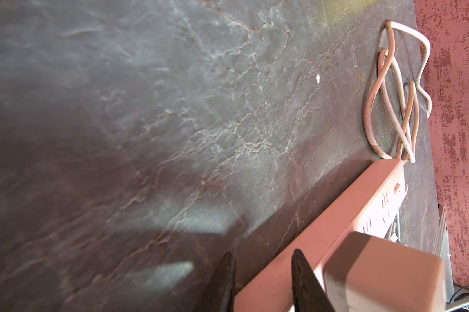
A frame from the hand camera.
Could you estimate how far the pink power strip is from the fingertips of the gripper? 8.8 cm.
